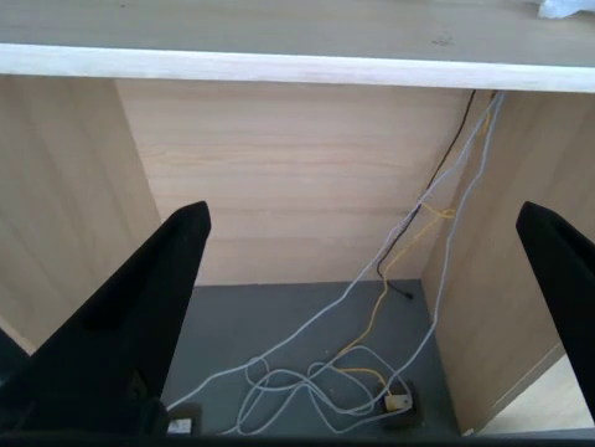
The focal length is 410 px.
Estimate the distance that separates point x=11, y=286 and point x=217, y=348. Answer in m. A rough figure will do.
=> Around 0.73 m
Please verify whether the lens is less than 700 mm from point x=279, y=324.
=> No
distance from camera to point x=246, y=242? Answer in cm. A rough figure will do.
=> Around 118 cm
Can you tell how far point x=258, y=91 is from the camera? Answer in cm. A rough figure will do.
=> Around 85 cm
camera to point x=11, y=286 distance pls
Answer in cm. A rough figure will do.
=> Around 53 cm
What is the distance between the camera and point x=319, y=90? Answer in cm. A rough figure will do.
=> Around 85 cm
